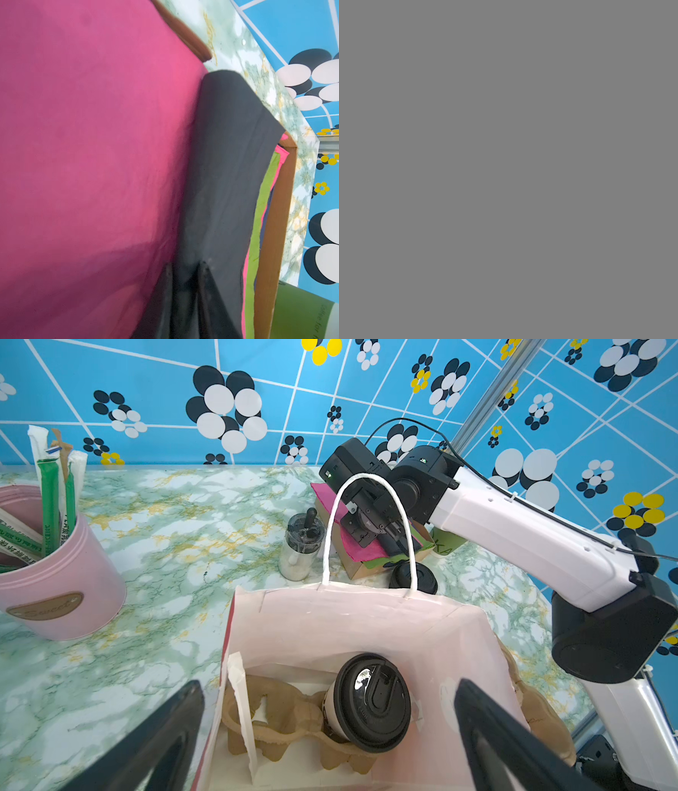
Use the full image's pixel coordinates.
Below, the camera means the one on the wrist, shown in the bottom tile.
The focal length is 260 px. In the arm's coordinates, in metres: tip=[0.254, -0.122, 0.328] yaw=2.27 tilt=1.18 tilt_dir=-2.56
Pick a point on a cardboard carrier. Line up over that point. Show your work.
Cardboard carrier: pixel (274, 710)
Going straight down, the gripper lands at: (260, 744)
Gap right in the image ≈ 0.021 m
Gap up in the image ≈ 0.039 m
Image right, in the arm's axes = (cos(yaw), sin(yaw)) = (cos(2.27), sin(2.27)) = (-0.644, 0.765)
Image up, in the arm's axes = (-sin(yaw), cos(yaw)) = (-0.765, -0.644)
Move = gap right × image right + gap up × image up = 0.021 × (-0.644, 0.765) + 0.039 × (-0.765, -0.644) = (-0.043, -0.009) m
Target = tip + move = (0.254, -0.122) + (-0.043, -0.009) = (0.211, -0.131) m
Distance to move = √((-0.043)² + (-0.009)²) = 0.044 m
Lined up before the move (within 0.02 m)? 0.044 ≥ 0.02, so no
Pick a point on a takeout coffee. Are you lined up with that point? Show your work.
Takeout coffee: pixel (371, 702)
Going straight down, the gripper lands at: (260, 744)
Gap right in the image ≈ 0.104 m
Gap up in the image ≈ 0.032 m
Image right, in the arm's axes = (cos(yaw), sin(yaw)) = (cos(2.27), sin(2.27)) = (-0.644, 0.765)
Image up, in the arm's axes = (-sin(yaw), cos(yaw)) = (-0.765, -0.644)
Move = gap right × image right + gap up × image up = 0.104 × (-0.644, 0.765) + 0.032 × (-0.765, -0.644) = (-0.091, 0.059) m
Target = tip + move = (0.254, -0.122) + (-0.091, 0.059) = (0.163, -0.063) m
Distance to move = √((-0.091)² + 0.059²) = 0.108 m
Lined up (within 0.02 m)? 0.108 ≥ 0.02, so no
